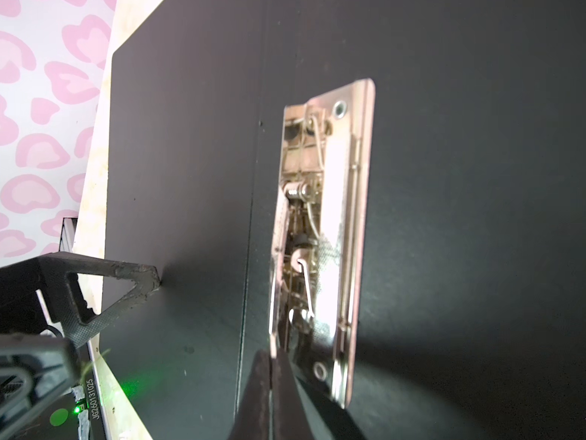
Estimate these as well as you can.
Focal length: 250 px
Of the two, the spot at pixel (113, 65) and the spot at pixel (377, 158), which is closest to the camera? Answer in a sentence. Measured from the camera, the closer of the spot at pixel (113, 65) and the spot at pixel (377, 158) is the spot at pixel (377, 158).
Is the spot at pixel (102, 124) nearer the camera than the spot at pixel (189, 121), or is it the reverse? Answer in a sentence. When the spot at pixel (102, 124) and the spot at pixel (189, 121) are compared by distance to the camera, the closer is the spot at pixel (189, 121).
Is the spot at pixel (55, 211) more distant from the camera than 90 centimeters? Reply YES or NO. NO
need distance the spot at pixel (356, 273) to the spot at pixel (113, 65)
Answer in a sentence. Between the spot at pixel (356, 273) and the spot at pixel (113, 65), the distance is 33.6 centimeters.
Between the spot at pixel (173, 413) and the spot at pixel (356, 273), which is at greater depth? Answer in a sentence. Between the spot at pixel (356, 273) and the spot at pixel (173, 413), the one that lies farther from the camera is the spot at pixel (173, 413).
